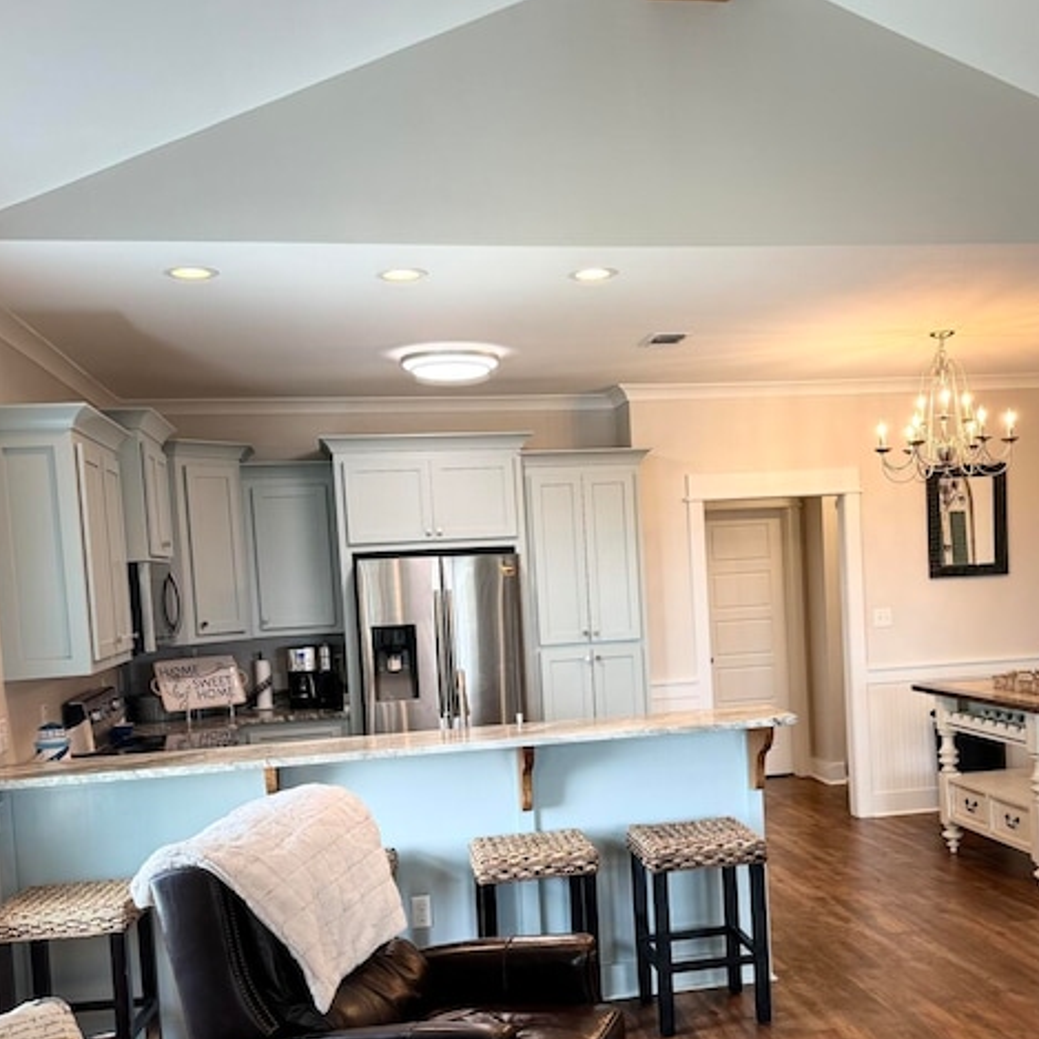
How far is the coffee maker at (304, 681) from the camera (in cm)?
658.6
